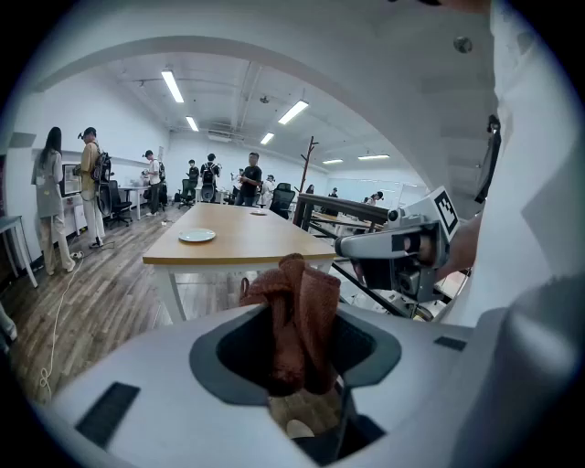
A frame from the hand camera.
Can you measure the rust-red cloth located at (297,311) to pixel (204,149)? Tell me briefly. -> Approximately 6.36 metres.
Can you measure pixel (295,172) to pixel (335,110)? Tell me briefly. -> Approximately 3.44 metres.
Can you measure pixel (341,132) to pixel (279,150)? Tell me briefly. -> Approximately 2.85 metres.
Can you measure pixel (393,136) to pixel (325,269)? Tell me briefly. -> Approximately 2.07 metres.
Under 0.2 metres from the camera, the rust-red cloth located at (297,311)? (Y/N) -> Y.
How far into the scene is pixel (335,110), counting from the camera? Tell me briefly. -> Depth: 2.71 metres.
Looking at this photo, is pixel (279,150) farther from the camera than pixel (325,269)? (Y/N) -> Y.
